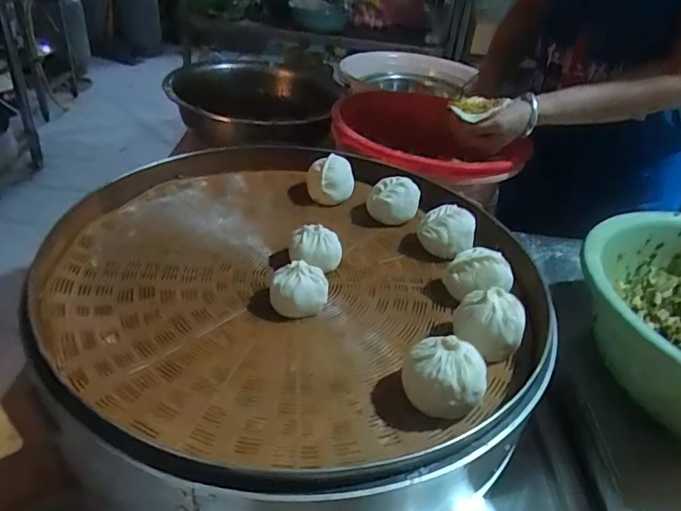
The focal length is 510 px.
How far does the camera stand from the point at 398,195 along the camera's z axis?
2.078ft

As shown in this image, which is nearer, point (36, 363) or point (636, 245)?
point (36, 363)

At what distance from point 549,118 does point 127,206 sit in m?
0.576

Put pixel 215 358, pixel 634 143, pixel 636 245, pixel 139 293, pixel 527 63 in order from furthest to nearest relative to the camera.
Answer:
pixel 527 63, pixel 634 143, pixel 636 245, pixel 139 293, pixel 215 358

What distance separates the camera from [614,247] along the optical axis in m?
0.647

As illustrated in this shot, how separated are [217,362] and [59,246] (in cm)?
22.8

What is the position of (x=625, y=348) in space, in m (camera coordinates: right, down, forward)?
(0.284, 0.092, 0.519)

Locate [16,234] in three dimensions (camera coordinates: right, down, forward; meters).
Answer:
(-1.141, -0.072, 1.788)

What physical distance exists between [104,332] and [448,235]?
365 millimetres

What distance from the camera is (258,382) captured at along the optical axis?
0.423 m

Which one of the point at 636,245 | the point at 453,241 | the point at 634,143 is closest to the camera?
the point at 453,241

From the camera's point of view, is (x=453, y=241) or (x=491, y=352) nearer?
(x=491, y=352)

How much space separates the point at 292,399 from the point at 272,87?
0.861 metres

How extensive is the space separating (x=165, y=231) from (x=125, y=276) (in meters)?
0.096

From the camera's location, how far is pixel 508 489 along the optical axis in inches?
21.72

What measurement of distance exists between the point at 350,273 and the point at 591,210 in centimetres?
54.5

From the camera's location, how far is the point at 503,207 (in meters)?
0.903

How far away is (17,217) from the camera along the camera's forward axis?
1.844 meters

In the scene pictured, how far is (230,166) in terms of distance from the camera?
69.2 cm

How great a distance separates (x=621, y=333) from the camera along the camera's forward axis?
517mm

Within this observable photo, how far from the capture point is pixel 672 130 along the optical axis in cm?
75.6

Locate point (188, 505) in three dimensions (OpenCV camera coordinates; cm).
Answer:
(-10.1, 16.6, 33.9)

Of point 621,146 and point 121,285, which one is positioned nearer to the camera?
point 121,285
